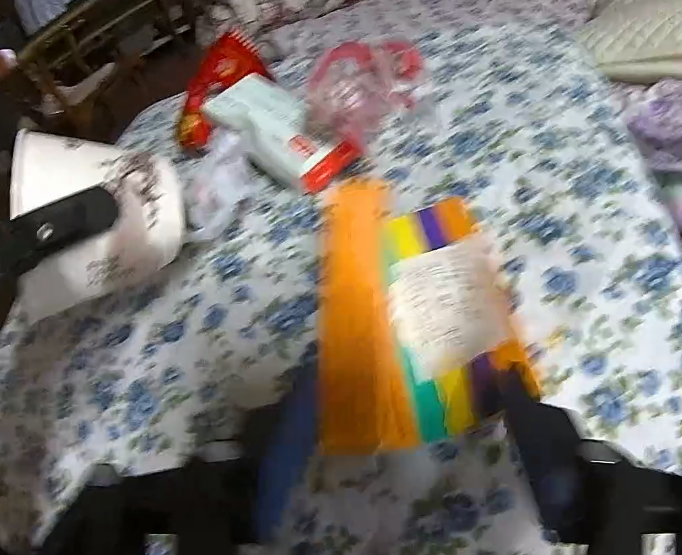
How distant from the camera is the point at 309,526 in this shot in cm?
13.3

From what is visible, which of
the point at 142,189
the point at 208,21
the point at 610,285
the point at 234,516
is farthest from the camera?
the point at 208,21

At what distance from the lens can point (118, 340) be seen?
222 millimetres

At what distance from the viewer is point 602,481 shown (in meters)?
0.061

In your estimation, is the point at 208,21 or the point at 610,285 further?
the point at 208,21

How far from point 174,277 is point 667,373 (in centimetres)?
25.5

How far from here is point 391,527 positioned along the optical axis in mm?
125

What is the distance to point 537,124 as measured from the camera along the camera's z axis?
0.731 ft

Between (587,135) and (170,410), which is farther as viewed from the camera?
(587,135)

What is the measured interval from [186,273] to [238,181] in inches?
2.44

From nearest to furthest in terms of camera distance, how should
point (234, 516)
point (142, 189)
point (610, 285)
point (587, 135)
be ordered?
1. point (234, 516)
2. point (610, 285)
3. point (142, 189)
4. point (587, 135)

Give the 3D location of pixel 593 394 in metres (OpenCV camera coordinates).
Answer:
(0.090, 0.044, 0.126)

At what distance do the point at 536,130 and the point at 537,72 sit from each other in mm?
82

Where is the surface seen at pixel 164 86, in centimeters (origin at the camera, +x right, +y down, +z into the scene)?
(-108.7, -109.3, 212.8)

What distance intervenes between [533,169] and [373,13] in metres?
1.113

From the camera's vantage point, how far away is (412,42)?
0.356 m

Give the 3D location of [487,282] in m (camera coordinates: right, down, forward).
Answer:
(0.057, 0.002, 0.156)

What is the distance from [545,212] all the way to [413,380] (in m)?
0.109

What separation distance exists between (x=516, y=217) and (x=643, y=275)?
0.068 metres

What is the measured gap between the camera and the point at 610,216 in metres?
0.168

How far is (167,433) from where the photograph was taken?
0.576ft

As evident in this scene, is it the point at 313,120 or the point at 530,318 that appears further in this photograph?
the point at 313,120

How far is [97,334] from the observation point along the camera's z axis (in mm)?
233
